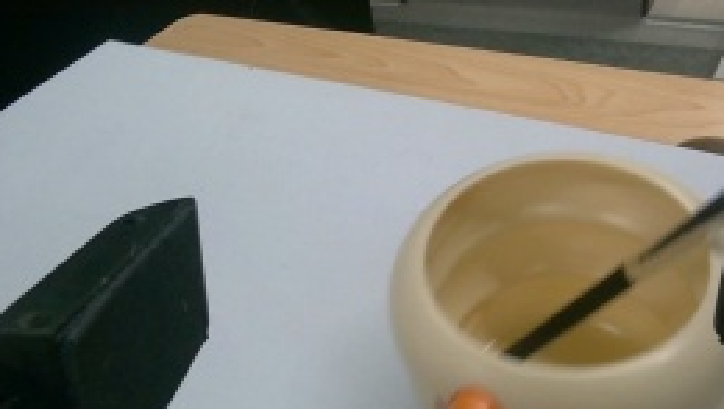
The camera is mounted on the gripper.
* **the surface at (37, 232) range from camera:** 41 centimeters
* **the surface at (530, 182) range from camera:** 21 centimeters
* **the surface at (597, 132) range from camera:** 35 centimeters
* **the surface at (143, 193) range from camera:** 41 centimeters
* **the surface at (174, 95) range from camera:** 50 centimeters
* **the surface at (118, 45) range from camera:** 59 centimeters
